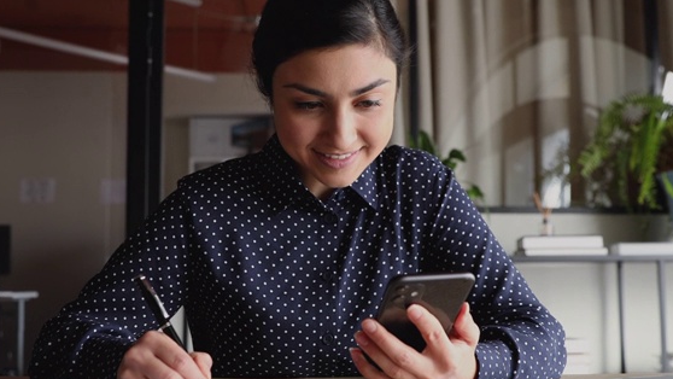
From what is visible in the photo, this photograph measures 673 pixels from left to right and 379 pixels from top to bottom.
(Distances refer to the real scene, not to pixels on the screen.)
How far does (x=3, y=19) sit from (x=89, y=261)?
2.01 m

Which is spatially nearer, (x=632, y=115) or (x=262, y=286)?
(x=262, y=286)

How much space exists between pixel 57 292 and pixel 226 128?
244 cm

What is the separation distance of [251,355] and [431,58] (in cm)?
311

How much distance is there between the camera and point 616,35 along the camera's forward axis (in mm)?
4429

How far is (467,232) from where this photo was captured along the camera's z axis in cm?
157

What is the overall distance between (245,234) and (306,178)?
5.3 inches

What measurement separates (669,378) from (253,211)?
65 centimetres

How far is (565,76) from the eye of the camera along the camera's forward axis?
4.39 metres

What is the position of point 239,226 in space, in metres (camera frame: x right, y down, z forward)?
(-0.15, 0.06, 1.52)

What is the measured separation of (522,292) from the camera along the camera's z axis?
4.94ft

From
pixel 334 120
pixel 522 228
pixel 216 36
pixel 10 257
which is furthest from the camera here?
pixel 10 257

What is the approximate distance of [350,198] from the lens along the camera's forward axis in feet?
5.13

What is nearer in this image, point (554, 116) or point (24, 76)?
point (554, 116)

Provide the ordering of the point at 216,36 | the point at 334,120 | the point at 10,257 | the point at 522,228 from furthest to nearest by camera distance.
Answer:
the point at 10,257 > the point at 216,36 > the point at 522,228 > the point at 334,120

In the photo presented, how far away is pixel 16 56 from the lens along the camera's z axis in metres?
7.73

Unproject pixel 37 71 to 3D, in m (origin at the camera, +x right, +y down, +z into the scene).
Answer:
(-2.27, -0.89, 7.66)

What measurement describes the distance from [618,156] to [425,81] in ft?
2.87

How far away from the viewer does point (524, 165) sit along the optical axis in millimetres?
4362

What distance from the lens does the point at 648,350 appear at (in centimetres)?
417

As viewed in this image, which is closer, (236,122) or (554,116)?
(554,116)

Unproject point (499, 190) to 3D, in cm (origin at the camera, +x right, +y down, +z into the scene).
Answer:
(70, 0, 435)

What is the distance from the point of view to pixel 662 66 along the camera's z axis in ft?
14.4
